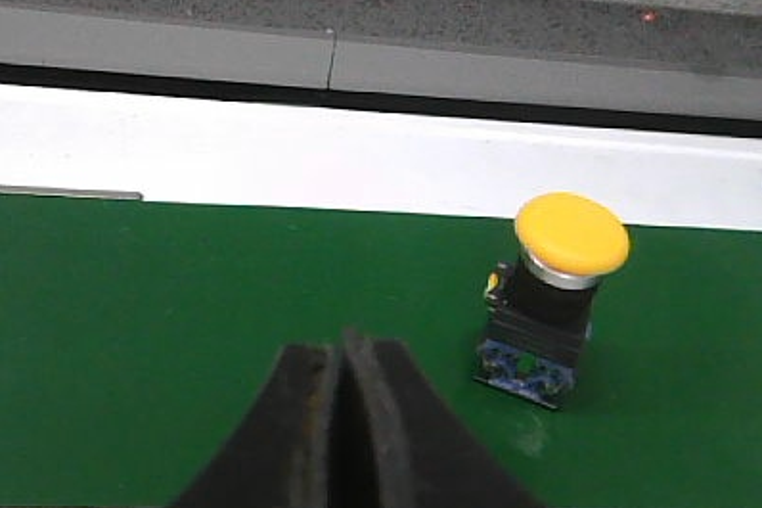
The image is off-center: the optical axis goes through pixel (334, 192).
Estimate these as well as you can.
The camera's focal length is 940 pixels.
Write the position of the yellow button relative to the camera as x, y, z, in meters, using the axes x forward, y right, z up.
(0.327, 0.083, -0.015)

